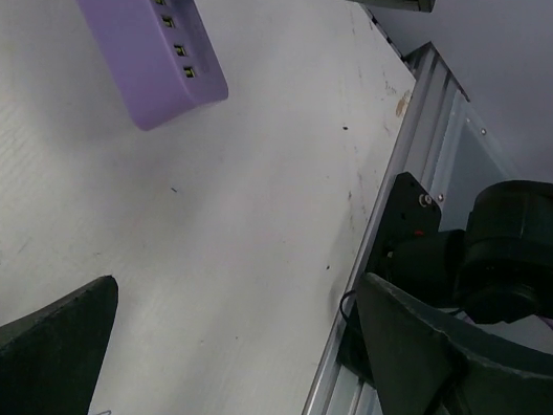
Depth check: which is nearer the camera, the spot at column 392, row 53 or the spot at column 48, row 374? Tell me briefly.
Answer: The spot at column 48, row 374, by the look of it.
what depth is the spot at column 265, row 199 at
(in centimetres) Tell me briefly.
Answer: Roughly 30 cm from the viewpoint.
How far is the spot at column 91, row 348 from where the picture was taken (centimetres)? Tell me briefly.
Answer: The depth is 12 cm.
